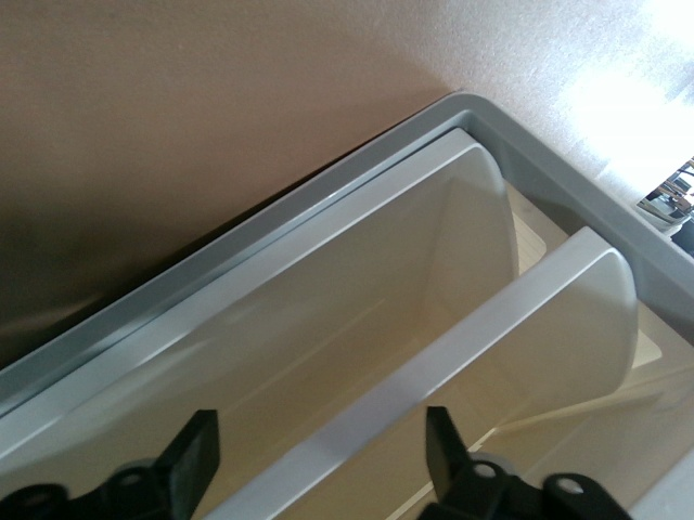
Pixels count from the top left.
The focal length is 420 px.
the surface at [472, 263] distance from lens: 24.3 cm
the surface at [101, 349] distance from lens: 14.2 cm
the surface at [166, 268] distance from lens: 15.7 cm
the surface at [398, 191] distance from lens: 16.6 cm
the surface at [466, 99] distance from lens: 17.9 cm
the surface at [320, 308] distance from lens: 20.6 cm
